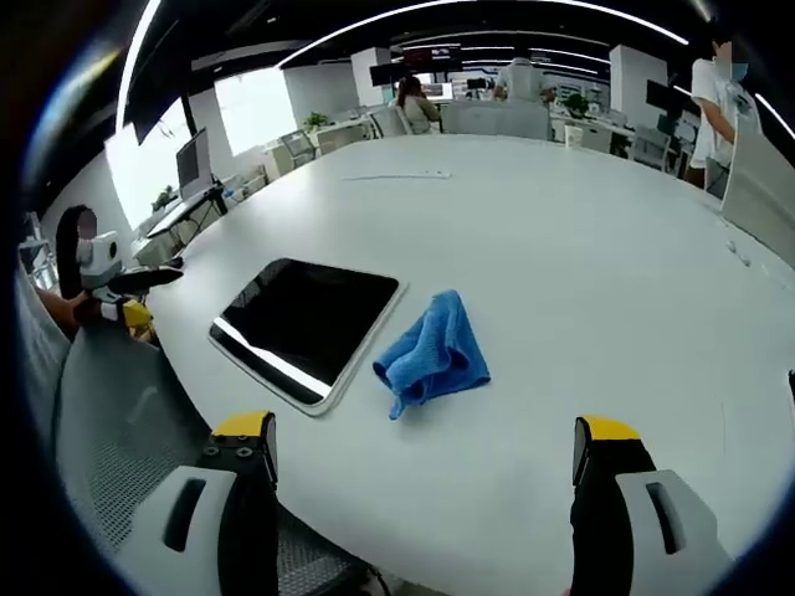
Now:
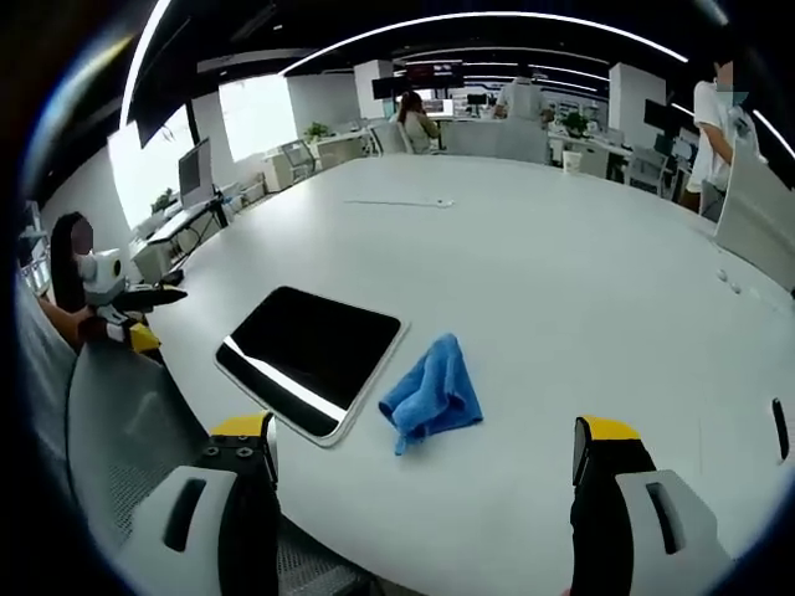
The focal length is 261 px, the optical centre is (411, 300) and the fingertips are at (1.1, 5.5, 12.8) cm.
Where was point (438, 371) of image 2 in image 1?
[438, 326]
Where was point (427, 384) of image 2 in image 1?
[426, 338]
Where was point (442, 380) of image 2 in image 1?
[443, 333]
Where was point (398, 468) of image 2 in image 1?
[394, 436]
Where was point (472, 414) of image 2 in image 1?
[477, 373]
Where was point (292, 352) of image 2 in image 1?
[286, 320]
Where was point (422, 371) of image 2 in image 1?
[421, 327]
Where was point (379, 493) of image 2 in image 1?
[372, 467]
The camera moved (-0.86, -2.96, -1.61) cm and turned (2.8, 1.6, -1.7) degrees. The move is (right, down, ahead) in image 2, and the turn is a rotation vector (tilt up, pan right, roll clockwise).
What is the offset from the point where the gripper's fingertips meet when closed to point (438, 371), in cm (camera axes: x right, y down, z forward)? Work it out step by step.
In image 1: (438, 326)
Lens distortion: too large to triangulate
Depth ≈ 21.5 cm
Right of the camera ≈ 2.3 cm
Down from the camera ≈ 6.0 cm
From the fingertips = (right, down, depth) - fingertips = (2.3, 6.0, 21.5) - (1.1, 5.5, 12.8) = (1.2, 0.5, 8.7) cm
If I closed now, would that point be between the fingertips? no
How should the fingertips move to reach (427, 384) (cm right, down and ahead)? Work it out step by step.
In image 1: (426, 338)
Lens distortion: too large to triangulate
Depth ≈ 20.4 cm
Right of the camera ≈ 1.4 cm
Down from the camera ≈ 6.8 cm
From the fingertips = (right, down, depth) - fingertips = (1.4, 6.8, 20.4) - (1.1, 5.5, 12.8) = (0.3, 1.3, 7.6) cm
If I closed now, would that point be between the fingertips? no
